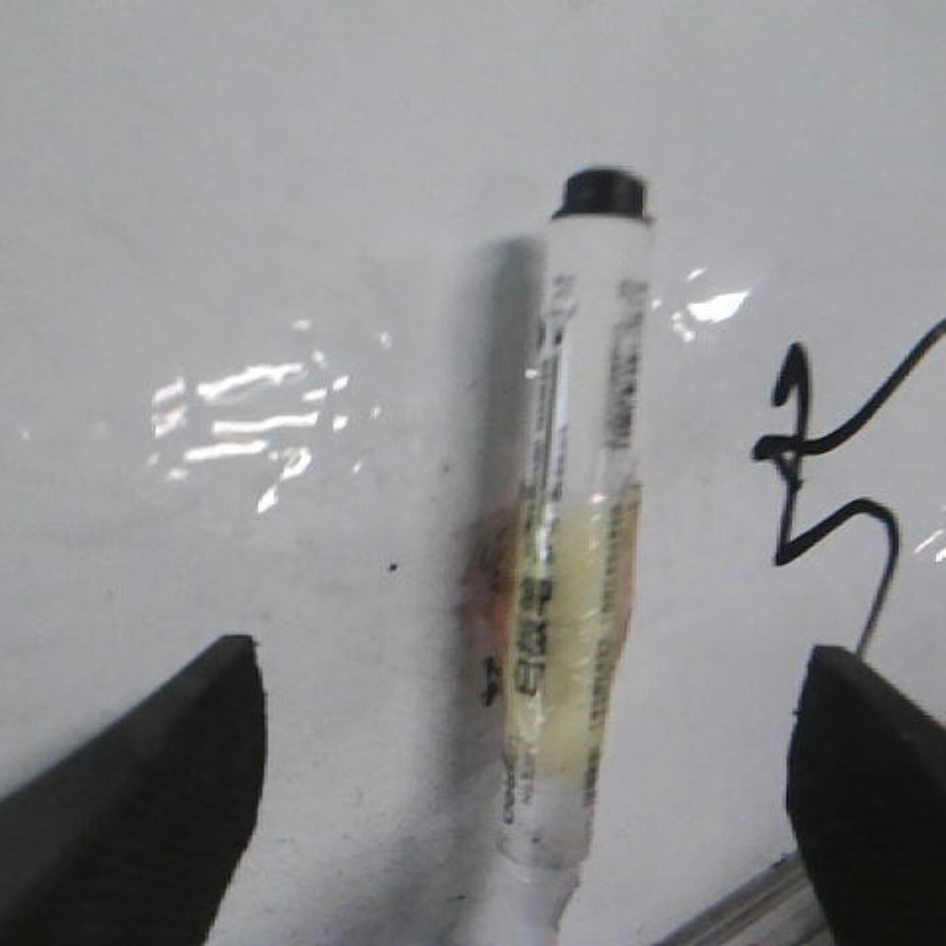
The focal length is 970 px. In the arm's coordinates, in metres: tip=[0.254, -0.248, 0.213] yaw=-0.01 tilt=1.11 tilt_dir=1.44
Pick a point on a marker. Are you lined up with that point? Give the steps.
Marker: at (582, 491)
Spot straight below the gripper: (421, 894)
Gap right in the image ≈ 0.008 m
Gap up in the image ≈ 0.037 m
Image right, in the arm's axes = (cos(yaw), sin(yaw)) = (cos(-0.01), sin(-0.01)) = (1.000, -0.010)
Image up, in the arm's axes = (-sin(yaw), cos(yaw)) = (0.010, 1.000)
Move = gap right · image right + gap up · image up = 0.008 · (1.000, -0.010) + 0.037 · (0.010, 1.000) = (0.008, 0.037) m
Goal = tip + move = (0.254, -0.248) + (0.008, 0.037) = (0.262, -0.211) m
Length of the move = √(0.008² + 0.037²) = 0.038 m
Lined up (within 0.02 m)? 0.038 ≥ 0.02, so no
